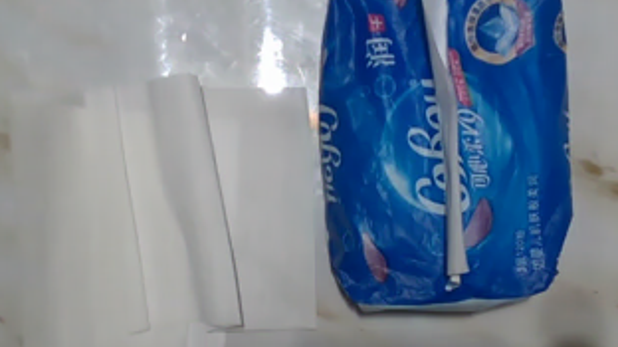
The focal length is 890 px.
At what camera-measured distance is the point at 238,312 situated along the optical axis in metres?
0.415

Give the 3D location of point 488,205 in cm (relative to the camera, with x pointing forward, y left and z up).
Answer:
(38.1, -7.6, -1.4)

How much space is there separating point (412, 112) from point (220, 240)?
0.107 metres

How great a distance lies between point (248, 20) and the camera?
1.414ft

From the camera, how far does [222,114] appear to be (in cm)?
42.8

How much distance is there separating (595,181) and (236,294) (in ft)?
0.585

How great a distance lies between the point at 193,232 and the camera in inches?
16.49

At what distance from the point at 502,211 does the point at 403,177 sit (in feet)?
0.145

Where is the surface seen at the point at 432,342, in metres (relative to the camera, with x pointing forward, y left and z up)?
(0.426, -0.059, -0.081)

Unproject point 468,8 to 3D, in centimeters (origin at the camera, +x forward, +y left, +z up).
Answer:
(38.8, -6.7, 6.9)

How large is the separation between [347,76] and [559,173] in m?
0.101

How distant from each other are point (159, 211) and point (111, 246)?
0.028 meters

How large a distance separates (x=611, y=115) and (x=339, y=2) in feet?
0.465

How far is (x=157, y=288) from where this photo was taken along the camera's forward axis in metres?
0.420

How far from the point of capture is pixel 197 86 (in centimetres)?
42.5

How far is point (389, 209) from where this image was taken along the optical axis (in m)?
0.385

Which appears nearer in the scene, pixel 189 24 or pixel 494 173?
pixel 494 173

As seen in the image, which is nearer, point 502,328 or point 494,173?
point 494,173

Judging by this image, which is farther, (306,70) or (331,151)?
(306,70)

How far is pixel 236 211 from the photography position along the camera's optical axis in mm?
425

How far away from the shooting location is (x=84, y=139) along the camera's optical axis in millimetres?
423
